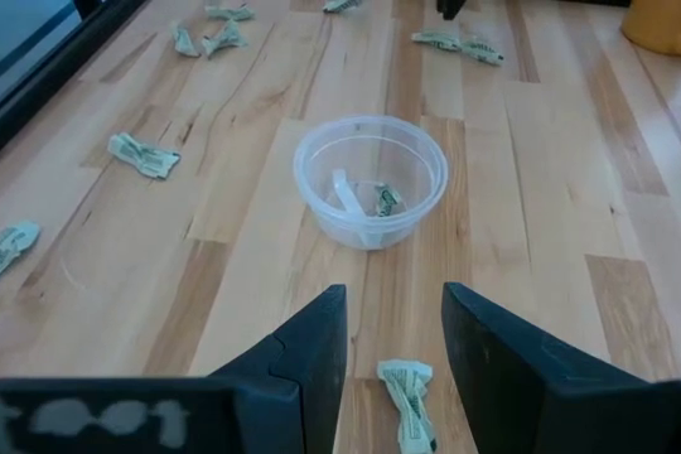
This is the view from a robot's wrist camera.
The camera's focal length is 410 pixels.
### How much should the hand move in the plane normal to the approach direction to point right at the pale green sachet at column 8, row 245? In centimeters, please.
25.8 cm left, 5.0 cm down.

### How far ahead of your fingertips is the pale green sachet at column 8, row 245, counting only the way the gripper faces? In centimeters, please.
16.4 cm.

